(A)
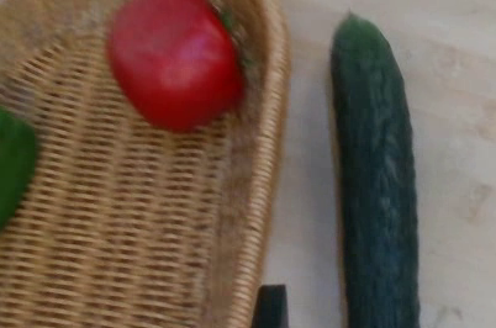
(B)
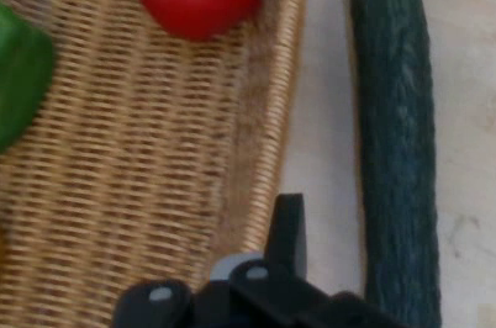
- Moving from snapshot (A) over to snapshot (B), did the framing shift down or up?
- down
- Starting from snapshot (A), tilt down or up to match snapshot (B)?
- down
